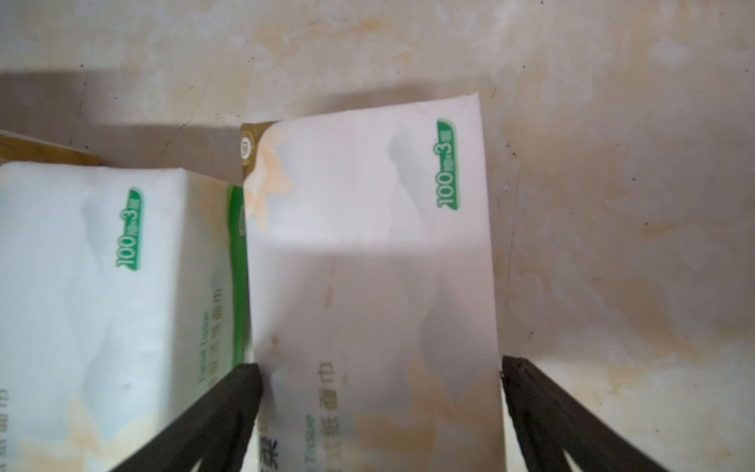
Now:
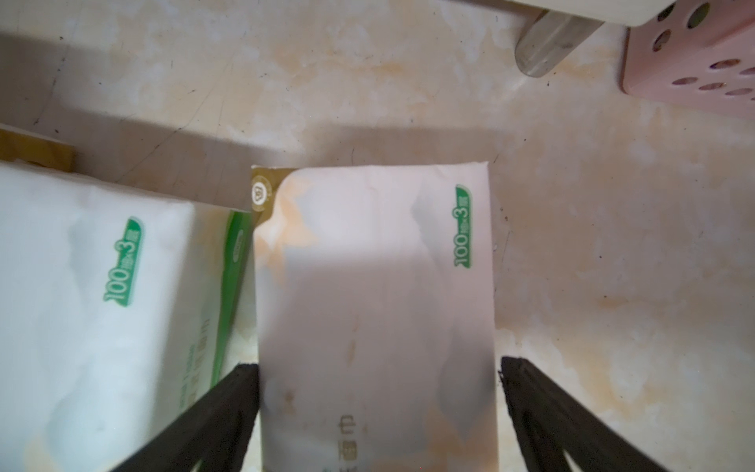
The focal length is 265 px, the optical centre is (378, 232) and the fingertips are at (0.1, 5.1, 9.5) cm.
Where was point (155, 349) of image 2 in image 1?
[166, 309]
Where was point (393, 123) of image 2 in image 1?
[379, 79]
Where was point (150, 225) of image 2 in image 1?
[149, 192]
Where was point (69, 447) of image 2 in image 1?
[102, 404]
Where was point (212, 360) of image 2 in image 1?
[231, 332]
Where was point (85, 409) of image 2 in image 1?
[112, 369]
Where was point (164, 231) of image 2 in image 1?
[162, 197]
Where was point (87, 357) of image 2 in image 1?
[108, 319]
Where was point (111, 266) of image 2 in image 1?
[119, 234]
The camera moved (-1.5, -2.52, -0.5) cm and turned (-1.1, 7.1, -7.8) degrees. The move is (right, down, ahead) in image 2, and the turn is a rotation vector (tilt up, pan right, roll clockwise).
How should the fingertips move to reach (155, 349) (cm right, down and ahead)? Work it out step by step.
Match in image 1: (166, 309)
Lens distortion: small
Corrected for the turn = (166, 309) rotated by (1.1, -7.1, 7.8) degrees = (97, 277)
Parallax in y = 277 - 349 = -72 px
Pixels from centre = 277 - 232 = 45 px
Depth = (focal length × move down - pixels from centre × move ahead) / parallax = (265 × (-2.52) - 45 × (-0.5)) / (-72) = (-667.8 - (-22.5)) / (-72) = -645.3 / (-72) = 9.0 cm
Right of the camera ≈ -7.6 cm
Down from the camera ≈ 3.7 cm
From the fingertips = (right, down, depth) - fingertips = (-7.6, 3.7, 9.0) - (0.1, 5.1, 9.5) = (-7.7, -1.4, -0.5) cm
Between the fingers? no
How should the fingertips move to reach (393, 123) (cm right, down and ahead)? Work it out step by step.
Match in image 1: (379, 79)
Lens distortion: small
Corrected for the turn = (379, 79) rotated by (1.1, -7.1, 7.8) degrees = (367, 71)
Parallax in y = 71 - 123 = -52 px
Pixels from centre = 71 - 232 = -161 px
Depth = (focal length × move down - pixels from centre × move ahead) / parallax = (265 × (-2.52) - (-161) × (-0.5)) / (-52) = (-667.8 - 80.5) / (-52) = -748.3 / (-52) = 14.4 cm
Right of the camera ≈ 0.8 cm
Down from the camera ≈ -5.5 cm
From the fingertips = (right, down, depth) - fingertips = (0.8, -5.5, 14.4) - (0.1, 5.1, 9.5) = (0.7, -10.6, 4.9) cm
Between the fingers? no
